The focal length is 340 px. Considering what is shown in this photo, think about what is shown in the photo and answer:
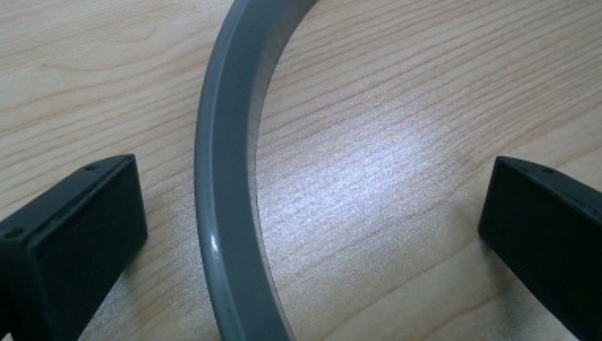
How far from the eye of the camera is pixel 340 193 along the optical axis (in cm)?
10.1

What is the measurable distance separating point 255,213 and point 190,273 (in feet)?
0.092

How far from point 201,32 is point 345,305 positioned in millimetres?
104

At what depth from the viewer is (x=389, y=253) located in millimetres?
95

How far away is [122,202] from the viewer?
0.074 meters

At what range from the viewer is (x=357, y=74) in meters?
0.119

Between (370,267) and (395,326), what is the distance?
0.015 metres

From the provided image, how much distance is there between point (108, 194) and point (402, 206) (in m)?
0.076

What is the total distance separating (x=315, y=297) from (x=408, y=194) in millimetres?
40

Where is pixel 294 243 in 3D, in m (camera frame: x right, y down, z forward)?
(-0.002, 0.020, 0.094)

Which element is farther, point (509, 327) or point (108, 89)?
point (108, 89)

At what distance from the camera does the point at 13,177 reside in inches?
3.87

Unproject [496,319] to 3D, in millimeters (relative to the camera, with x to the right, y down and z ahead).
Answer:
(51, 39, 89)

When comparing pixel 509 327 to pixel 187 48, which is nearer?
pixel 509 327

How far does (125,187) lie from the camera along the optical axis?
2.97 inches

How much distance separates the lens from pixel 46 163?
101mm

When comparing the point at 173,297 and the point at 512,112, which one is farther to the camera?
the point at 512,112

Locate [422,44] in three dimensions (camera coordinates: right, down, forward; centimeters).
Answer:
(4.4, -4.5, 12.5)

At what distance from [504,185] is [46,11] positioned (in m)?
0.161

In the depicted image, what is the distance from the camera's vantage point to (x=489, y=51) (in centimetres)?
12.5

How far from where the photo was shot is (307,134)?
0.355ft
